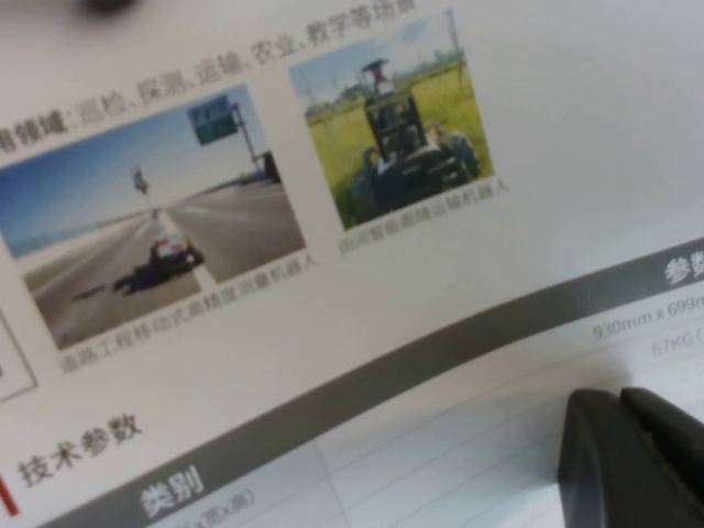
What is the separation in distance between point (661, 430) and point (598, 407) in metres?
0.010

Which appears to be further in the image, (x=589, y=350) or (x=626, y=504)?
(x=589, y=350)

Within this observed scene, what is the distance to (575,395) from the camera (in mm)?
110

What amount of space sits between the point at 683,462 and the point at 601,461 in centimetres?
1.1

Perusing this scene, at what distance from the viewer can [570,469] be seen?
109mm

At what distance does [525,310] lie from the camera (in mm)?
113

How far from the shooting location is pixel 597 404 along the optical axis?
0.104 m

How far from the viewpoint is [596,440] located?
0.094 metres

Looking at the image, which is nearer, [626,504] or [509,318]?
[626,504]

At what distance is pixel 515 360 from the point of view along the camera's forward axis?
11.3 cm

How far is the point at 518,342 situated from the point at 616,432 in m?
0.023

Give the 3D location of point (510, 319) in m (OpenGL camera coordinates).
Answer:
(0.027, -0.008, -0.112)

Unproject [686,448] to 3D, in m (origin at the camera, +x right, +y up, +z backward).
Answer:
(0.045, -0.023, -0.089)

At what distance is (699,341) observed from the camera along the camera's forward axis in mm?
121

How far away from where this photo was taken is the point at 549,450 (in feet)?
0.383

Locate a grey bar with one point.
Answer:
(363,408)
